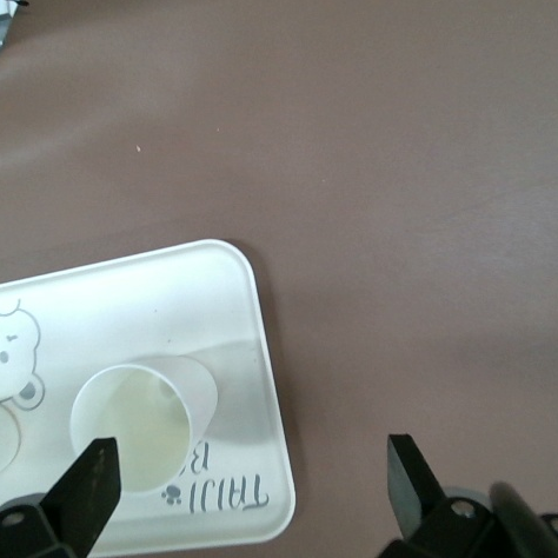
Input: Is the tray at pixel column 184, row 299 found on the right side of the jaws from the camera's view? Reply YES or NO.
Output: NO
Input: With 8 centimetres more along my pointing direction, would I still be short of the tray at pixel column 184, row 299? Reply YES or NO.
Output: YES
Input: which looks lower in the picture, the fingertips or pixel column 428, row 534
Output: pixel column 428, row 534
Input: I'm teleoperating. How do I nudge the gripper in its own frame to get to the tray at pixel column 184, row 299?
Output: 6.2 centimetres left, 2.2 centimetres up and 18.4 centimetres forward
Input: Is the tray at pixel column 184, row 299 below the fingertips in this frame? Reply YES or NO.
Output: NO
